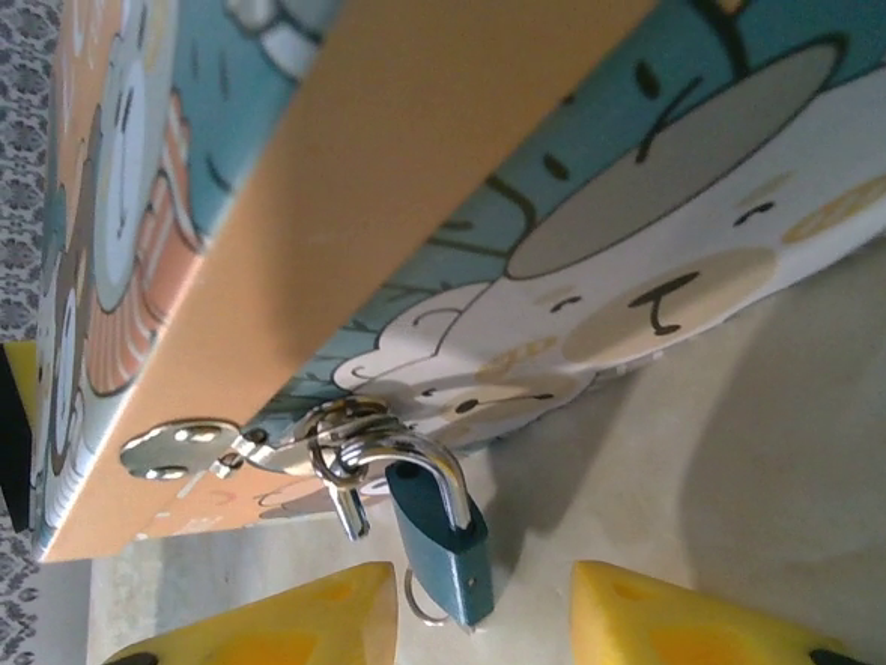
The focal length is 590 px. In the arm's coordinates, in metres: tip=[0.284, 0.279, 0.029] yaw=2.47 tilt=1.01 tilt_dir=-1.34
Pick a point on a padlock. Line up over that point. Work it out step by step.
Padlock: pixel (446, 551)
Going straight down, the gripper lands at: (572, 571)
Gap right in the image ~ -0.008 m
Gap up in the image ~ 0.005 m
Image right, in the arm's axes = (cos(yaw), sin(yaw)) = (cos(2.47), sin(2.47)) = (-0.783, 0.622)
Image up, in the arm's axes = (-sin(yaw), cos(yaw)) = (-0.622, -0.783)
Move = gap right * image right + gap up * image up = -0.008 * (-0.783, 0.622) + 0.005 * (-0.622, -0.783) = (0.003, -0.009) m
Target = tip + move = (0.284, 0.279) + (0.003, -0.009) = (0.287, 0.270) m
Length of the move = sqrt(0.003**2 + (-0.009)**2) = 0.009 m
Lined up before the move (within 0.02 m)? 0.009 < 0.02, so yes
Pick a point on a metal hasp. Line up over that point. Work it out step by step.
Metal hasp: pixel (190, 449)
Going straight down, the gripper lands at: (572, 571)
Gap right in the image ~ -0.013 m
Gap up in the image ~ 0.023 m
Image right, in the arm's axes = (cos(yaw), sin(yaw)) = (cos(2.47), sin(2.47)) = (-0.783, 0.622)
Image up, in the arm's axes = (-sin(yaw), cos(yaw)) = (-0.622, -0.783)
Move = gap right * image right + gap up * image up = -0.013 * (-0.783, 0.622) + 0.023 * (-0.622, -0.783) = (-0.004, -0.026) m
Target = tip + move = (0.284, 0.279) + (-0.004, -0.026) = (0.280, 0.253) m
Length of the move = sqrt((-0.004)**2 + (-0.026)**2) = 0.026 m
Lined up before the move (within 0.02 m)? 0.026 >= 0.02, so no
